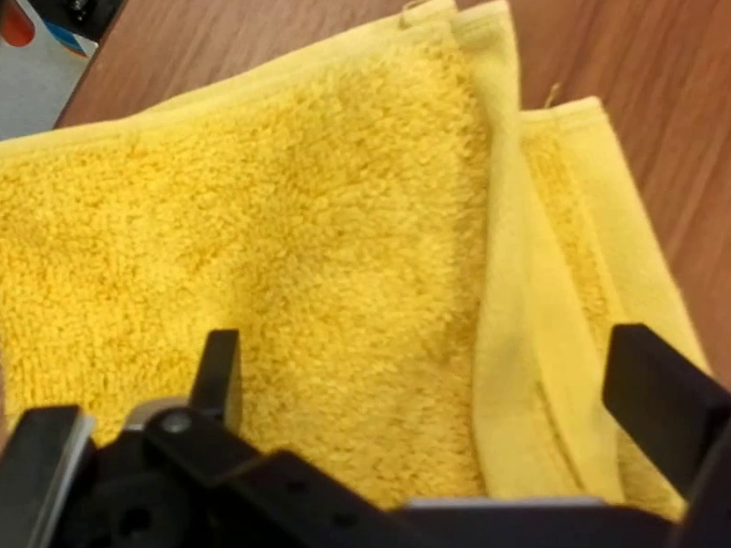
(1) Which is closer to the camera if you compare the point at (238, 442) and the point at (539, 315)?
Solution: The point at (238, 442)
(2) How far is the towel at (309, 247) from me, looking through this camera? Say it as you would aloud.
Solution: One hundred eighty-one millimetres
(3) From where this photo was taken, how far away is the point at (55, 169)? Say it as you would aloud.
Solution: One hundred eighty millimetres
